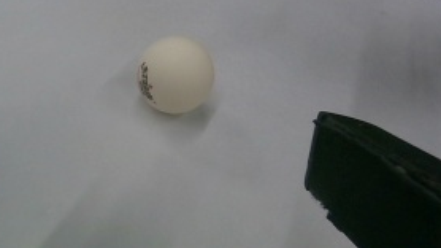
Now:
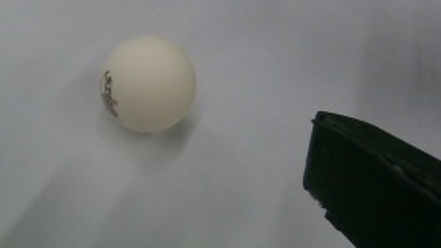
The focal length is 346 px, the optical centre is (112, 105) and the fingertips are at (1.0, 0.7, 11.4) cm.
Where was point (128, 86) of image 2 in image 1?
[161, 74]
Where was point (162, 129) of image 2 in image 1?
[188, 110]
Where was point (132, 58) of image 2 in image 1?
[164, 52]
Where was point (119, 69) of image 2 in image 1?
[154, 60]
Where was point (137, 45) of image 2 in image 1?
[168, 42]
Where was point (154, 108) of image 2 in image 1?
[182, 91]
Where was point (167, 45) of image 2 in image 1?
[192, 43]
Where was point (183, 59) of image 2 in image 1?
[205, 55]
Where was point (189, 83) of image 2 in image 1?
[209, 73]
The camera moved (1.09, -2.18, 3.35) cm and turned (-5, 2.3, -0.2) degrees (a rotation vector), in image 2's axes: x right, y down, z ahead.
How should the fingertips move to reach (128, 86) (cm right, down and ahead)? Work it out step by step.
Match in image 1: (161, 74)
Lens distortion: small
With the camera's turn undone = (161, 74) rotated by (5, -2.3, 0.2) degrees = (148, 44)
Disparity in y = 44 − 86 = -42 px
Pixels from centre = 44 − 105 = -61 px
Depth = (focal length × move down − pixels from centre × move ahead) ÷ disparity = (346 × (-2.18) − (-61) × 3.35) ÷ (-42) = (-754.28 − (-204.35)) ÷ (-42) = -549.93 ÷ (-42) = 13.1 cm
Right of the camera = (x − centre x) × depth ÷ focal length = (128 − 112) × 13.1 ÷ 346 = 0.6 cm
Down from the camera = (y − centre y) × depth ÷ focal length = (86 − 105) × 13.1 ÷ 346 = -0.7 cm
From the fingertips = (right, down, depth) − fingertips = (0.6, -0.7, 13.1) − (1.0, 0.7, 11.4) = (-0.4, -1.4, 1.7) cm
Between the fingers? no
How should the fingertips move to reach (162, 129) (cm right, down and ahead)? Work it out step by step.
Match in image 1: (188, 110)
Lens distortion: small
With the camera's turn undone = (188, 110) rotated by (5, -2.3, 0.2) degrees = (174, 80)
Disparity in y = 80 − 129 = -49 px
Pixels from centre = 80 − 105 = -25 px
Depth = (focal length × move down − pixels from centre × move ahead) ÷ disparity = (346 × (-2.18) − (-25) × 3.35) ÷ (-49) = (-754.28 − (-83.75)) ÷ (-49) = -670.53 ÷ (-49) = 13.7 cm
Right of the camera = (x − centre x) × depth ÷ focal length = (162 − 112) × 13.7 ÷ 346 = 2.0 cm
Down from the camera = (y − centre y) × depth ÷ focal length = (129 − 105) × 13.7 ÷ 346 = 1.0 cm
From the fingertips = (right, down, depth) − fingertips = (2.0, 1.0, 13.7) − (1.0, 0.7, 11.4) = (1.0, 0.3, 2.3) cm
Between the fingers? no
